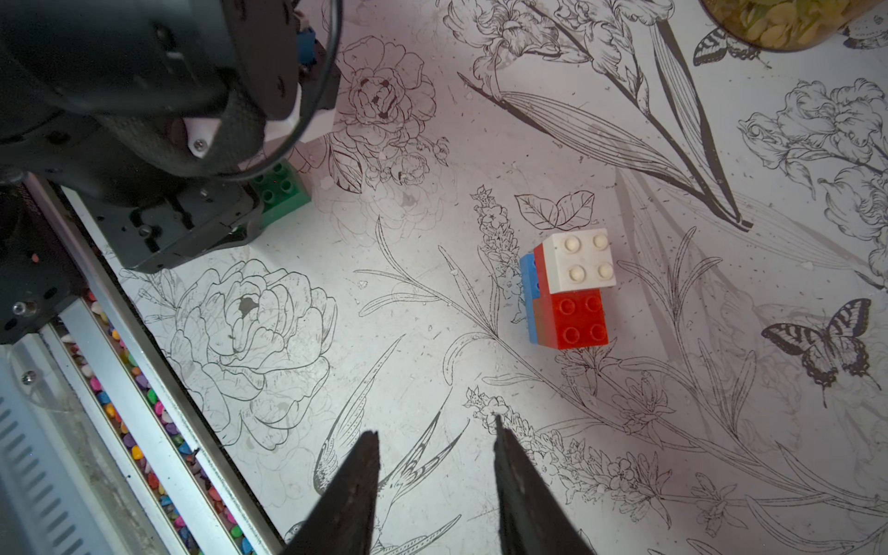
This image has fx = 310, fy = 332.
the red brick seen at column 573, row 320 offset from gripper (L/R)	8.3 centimeters right
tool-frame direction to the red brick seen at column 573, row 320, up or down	Down
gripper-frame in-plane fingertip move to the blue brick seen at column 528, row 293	6.9 centimeters right; 3.3 centimeters down
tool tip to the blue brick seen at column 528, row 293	16.4 centimeters
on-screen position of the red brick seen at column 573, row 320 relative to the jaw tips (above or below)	Above
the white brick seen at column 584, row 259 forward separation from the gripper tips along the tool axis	10.0 centimeters
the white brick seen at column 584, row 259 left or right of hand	Right
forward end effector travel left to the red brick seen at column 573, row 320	9.7 centimeters
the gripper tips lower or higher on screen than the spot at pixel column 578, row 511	Higher
